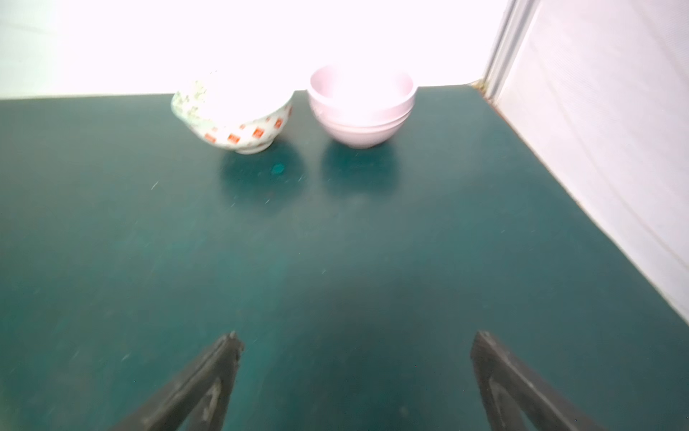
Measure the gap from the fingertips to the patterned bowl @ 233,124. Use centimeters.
About 22.1 centimeters.
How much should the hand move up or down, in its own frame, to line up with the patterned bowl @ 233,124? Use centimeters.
Up 5.4 centimeters.
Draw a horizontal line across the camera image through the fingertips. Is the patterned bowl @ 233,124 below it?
No.
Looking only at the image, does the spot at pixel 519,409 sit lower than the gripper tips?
Yes.
